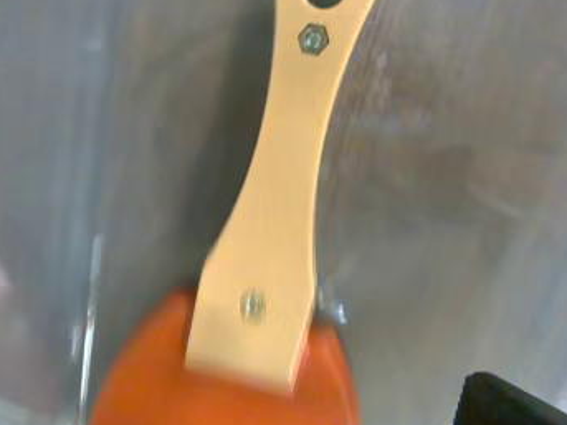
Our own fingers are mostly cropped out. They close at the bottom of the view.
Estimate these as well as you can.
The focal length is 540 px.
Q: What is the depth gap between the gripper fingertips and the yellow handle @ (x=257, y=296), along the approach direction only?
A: 58 mm
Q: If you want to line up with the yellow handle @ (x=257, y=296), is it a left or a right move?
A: right
